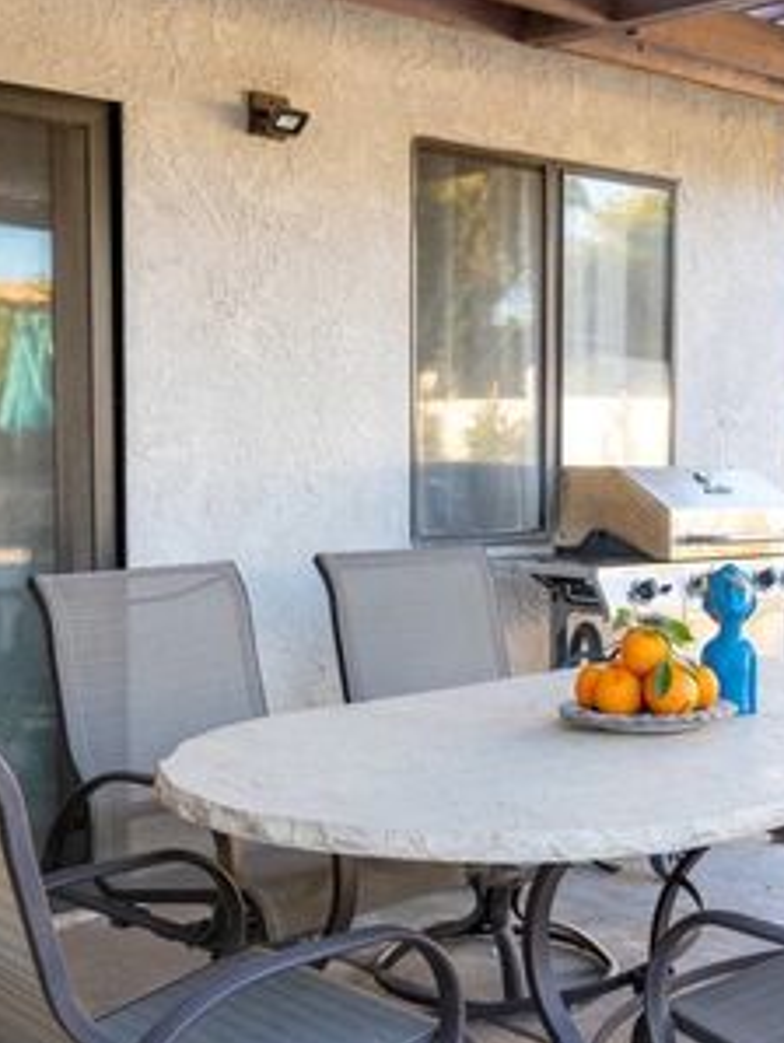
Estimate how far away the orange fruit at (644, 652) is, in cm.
302.0
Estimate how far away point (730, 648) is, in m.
3.236
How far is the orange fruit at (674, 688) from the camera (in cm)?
299.2
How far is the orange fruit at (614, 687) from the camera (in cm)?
301.2
